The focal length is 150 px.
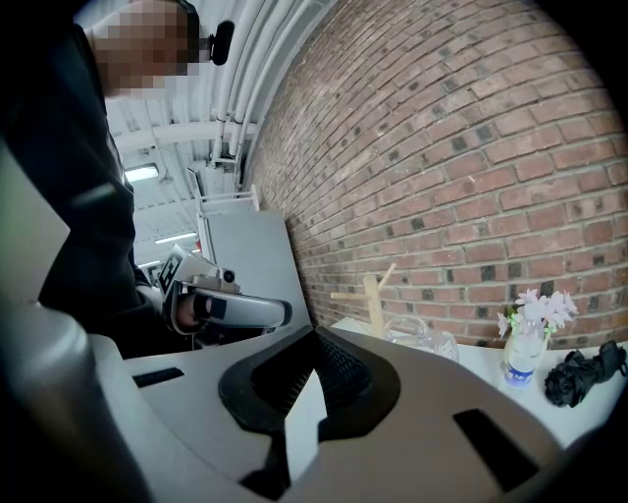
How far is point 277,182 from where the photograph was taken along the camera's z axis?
1168 mm

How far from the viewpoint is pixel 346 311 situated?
31.01 inches

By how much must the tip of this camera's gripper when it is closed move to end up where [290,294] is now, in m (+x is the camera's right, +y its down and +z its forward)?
(-0.155, 0.230, 0.878)

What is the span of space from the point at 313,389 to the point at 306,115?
1273 mm

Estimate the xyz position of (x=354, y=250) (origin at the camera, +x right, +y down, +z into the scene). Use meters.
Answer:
(0.180, -0.012, 0.656)

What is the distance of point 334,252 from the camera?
78.0 centimetres

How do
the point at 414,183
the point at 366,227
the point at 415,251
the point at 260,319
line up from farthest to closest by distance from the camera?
the point at 366,227, the point at 415,251, the point at 414,183, the point at 260,319

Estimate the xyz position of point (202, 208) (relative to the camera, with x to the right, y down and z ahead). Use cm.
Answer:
(-108.9, -42.8, 121.3)

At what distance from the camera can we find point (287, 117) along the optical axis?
85.1 centimetres

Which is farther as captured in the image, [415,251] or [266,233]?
[266,233]

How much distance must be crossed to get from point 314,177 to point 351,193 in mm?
289

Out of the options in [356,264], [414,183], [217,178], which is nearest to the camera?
[414,183]

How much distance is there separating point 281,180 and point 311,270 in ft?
2.476

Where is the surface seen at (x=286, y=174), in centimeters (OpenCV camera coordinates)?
(-21.5, -58.7, 102.6)

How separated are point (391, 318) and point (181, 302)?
2.205ft

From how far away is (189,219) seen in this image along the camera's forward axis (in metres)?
3.112

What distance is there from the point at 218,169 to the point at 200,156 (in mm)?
421

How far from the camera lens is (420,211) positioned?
39.4cm

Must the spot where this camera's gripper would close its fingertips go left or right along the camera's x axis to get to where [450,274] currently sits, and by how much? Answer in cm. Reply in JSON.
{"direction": "right", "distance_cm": 41.2}

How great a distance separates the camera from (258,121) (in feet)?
4.226

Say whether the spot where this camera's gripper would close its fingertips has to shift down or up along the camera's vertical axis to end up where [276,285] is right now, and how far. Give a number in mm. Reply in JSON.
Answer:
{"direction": "down", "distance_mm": 159}

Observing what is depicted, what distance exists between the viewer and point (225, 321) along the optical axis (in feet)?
0.410

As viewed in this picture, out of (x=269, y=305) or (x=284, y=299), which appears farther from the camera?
(x=284, y=299)

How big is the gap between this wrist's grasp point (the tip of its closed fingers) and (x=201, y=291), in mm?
122

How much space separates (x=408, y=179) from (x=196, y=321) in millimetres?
596

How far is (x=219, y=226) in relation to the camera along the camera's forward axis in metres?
0.782

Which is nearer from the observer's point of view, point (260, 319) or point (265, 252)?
point (260, 319)
